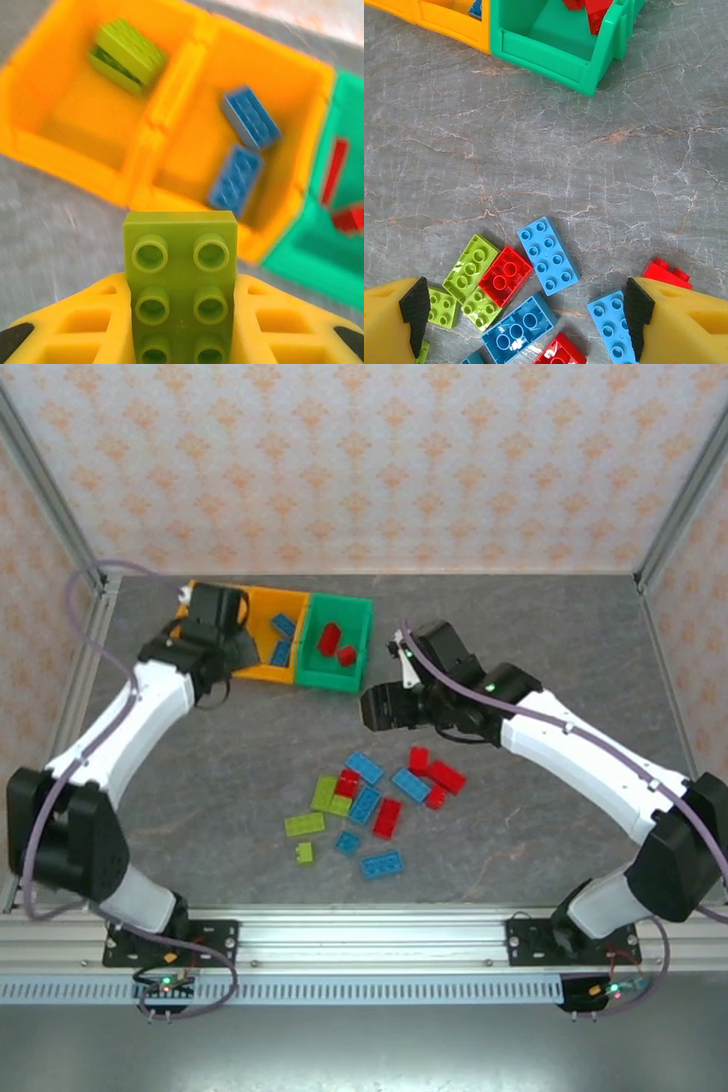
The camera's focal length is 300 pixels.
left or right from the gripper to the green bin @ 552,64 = right
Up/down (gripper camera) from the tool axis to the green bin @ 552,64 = up
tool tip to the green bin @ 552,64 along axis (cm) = 22.3
